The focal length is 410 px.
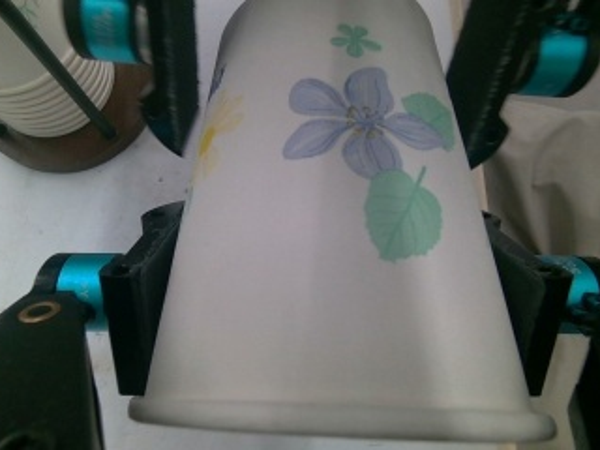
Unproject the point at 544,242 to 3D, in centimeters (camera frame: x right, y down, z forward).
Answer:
(22.5, 1.6, 38.6)

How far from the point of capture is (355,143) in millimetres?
59

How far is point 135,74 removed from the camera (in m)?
0.239

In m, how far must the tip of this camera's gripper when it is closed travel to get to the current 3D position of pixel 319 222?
0.058

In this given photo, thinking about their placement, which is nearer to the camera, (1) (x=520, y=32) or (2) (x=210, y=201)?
(2) (x=210, y=201)

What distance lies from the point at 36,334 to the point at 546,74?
111 mm

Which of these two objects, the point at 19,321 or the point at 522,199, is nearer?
the point at 19,321

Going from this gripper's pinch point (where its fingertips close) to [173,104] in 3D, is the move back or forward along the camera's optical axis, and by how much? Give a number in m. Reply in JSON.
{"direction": "back", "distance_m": 0.021}

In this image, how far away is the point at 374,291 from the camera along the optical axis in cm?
5.4

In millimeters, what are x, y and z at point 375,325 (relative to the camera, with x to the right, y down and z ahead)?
(10, 13, 53)

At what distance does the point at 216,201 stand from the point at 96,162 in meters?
0.203

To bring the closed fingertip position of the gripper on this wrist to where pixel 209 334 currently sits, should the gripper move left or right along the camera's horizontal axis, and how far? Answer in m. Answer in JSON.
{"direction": "left", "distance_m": 0.016}

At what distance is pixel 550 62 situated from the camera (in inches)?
3.59

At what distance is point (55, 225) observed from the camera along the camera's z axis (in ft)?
0.734

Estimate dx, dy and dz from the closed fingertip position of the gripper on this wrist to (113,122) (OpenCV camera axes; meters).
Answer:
(-0.113, -0.066, 0.116)

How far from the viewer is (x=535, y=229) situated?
38.5cm

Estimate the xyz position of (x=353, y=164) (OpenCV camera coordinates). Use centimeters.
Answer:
(0.7, -0.9, 5.8)

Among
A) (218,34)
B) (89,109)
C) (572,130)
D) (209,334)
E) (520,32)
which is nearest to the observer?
(209,334)

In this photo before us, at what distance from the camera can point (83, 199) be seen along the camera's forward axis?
0.228m

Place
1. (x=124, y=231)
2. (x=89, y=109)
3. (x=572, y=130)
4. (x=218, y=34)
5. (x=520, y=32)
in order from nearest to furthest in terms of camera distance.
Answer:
1. (x=520, y=32)
2. (x=89, y=109)
3. (x=124, y=231)
4. (x=218, y=34)
5. (x=572, y=130)

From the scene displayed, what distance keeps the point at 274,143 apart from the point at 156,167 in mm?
194

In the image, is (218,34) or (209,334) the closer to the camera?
(209,334)

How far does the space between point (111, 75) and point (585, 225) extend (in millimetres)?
397

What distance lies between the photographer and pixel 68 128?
0.720ft

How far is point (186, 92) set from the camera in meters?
0.093

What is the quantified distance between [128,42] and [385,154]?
62 millimetres
